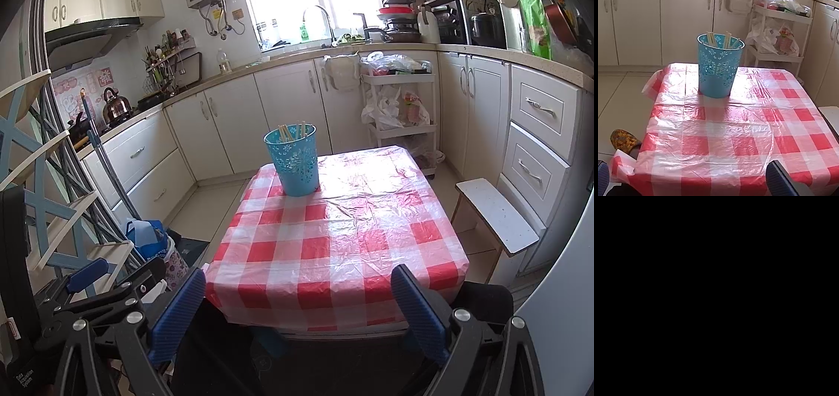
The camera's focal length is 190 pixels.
How much further away from here is the light blue perforated holder near [718, 68] than pixel [679, 173]?
17.2 centimetres.
How much further away from here is pixel [808, 142] than pixel [711, 166]?
9.1 centimetres.
How much further away from here is the cart near [780, 58] than the slipper near [624, 141]?
40.4 centimetres.
How much further away from here is pixel [770, 47] than pixel [620, 171]?
84.6 centimetres.
